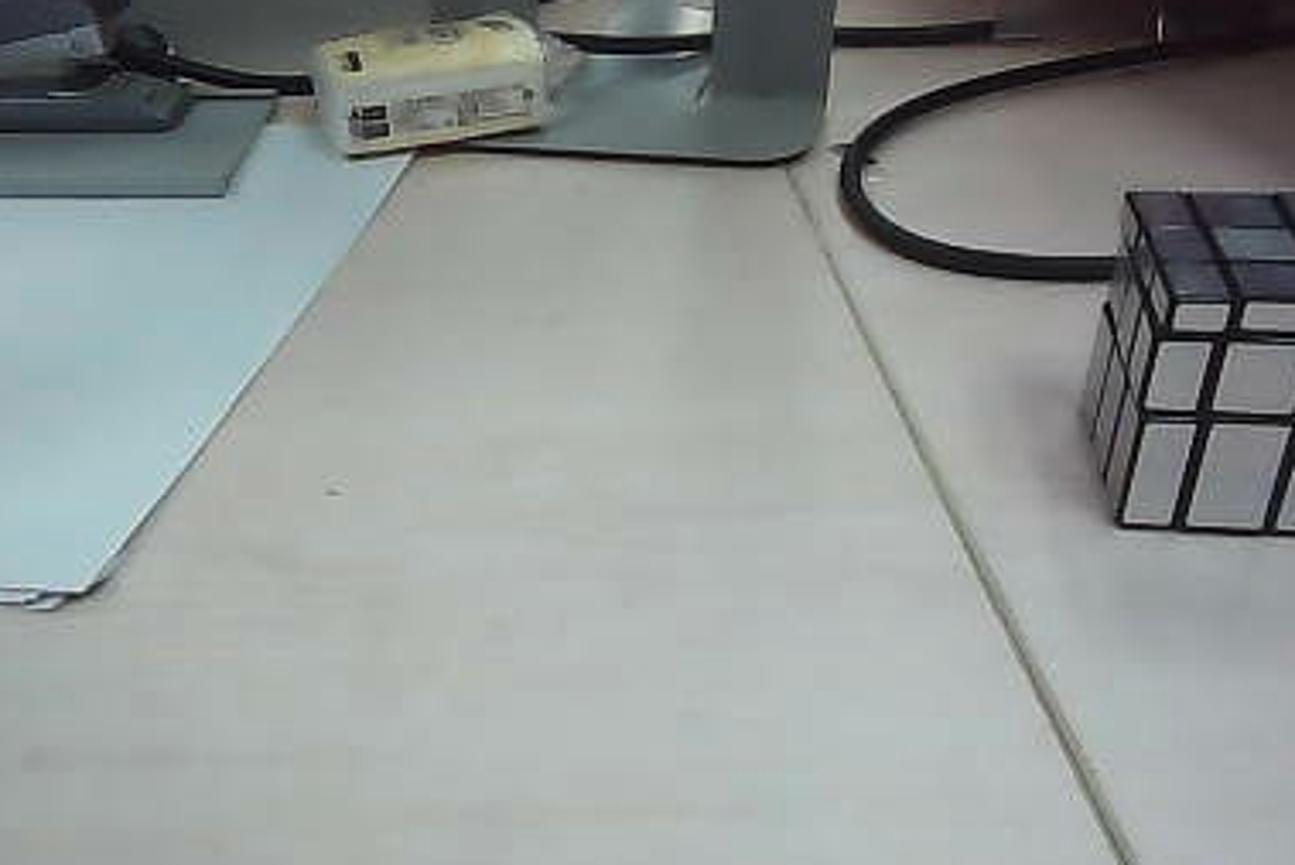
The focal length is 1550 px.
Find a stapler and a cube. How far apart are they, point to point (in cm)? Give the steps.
Stapler: at (15, 56), depth ≈ 57.0 cm
Cube: at (1272, 329), depth ≈ 31.9 cm
Gap in the image plane ≈ 36.3 cm
Depth gap = 57.0 - 31.9 = 25.1 cm
Distance = sqrt(gap in the image plane^2 + depth gap^2) = sqrt(36.3^2 + 25.1^2) = 44.1 cm
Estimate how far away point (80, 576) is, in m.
0.355
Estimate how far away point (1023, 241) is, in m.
0.476
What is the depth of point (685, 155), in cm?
53.5
